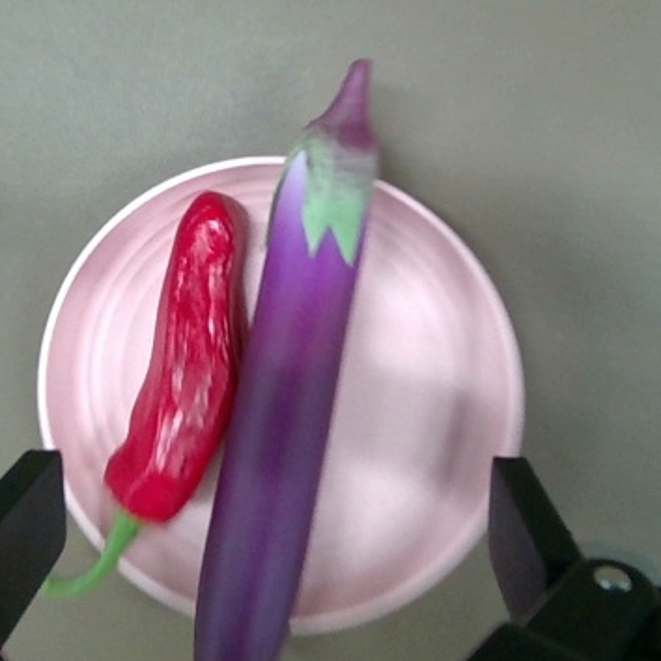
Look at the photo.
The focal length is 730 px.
The fingertips would draw level with the pink plate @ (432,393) after a forward move of 14.7 centimeters.
The side of the gripper that the pink plate is on is the right.
